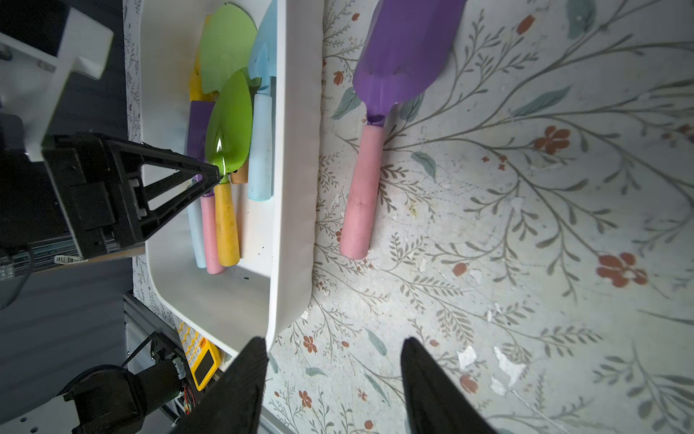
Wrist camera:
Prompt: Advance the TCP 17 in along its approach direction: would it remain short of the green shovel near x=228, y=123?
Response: no

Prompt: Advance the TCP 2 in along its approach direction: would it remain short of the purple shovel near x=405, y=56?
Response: yes

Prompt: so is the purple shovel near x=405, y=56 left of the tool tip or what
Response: no

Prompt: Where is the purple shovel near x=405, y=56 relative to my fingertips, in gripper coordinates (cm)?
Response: right 4.6 cm, then up 10.2 cm, then forward 13.0 cm

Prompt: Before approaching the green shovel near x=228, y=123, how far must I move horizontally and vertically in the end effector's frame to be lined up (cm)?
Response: left 11.3 cm, then up 5.2 cm

